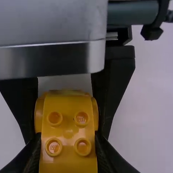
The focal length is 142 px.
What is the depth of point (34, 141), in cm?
7.8
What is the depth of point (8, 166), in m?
0.06
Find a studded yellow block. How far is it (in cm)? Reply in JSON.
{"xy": [68, 144], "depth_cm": 8.3}
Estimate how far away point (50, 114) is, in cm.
9.1
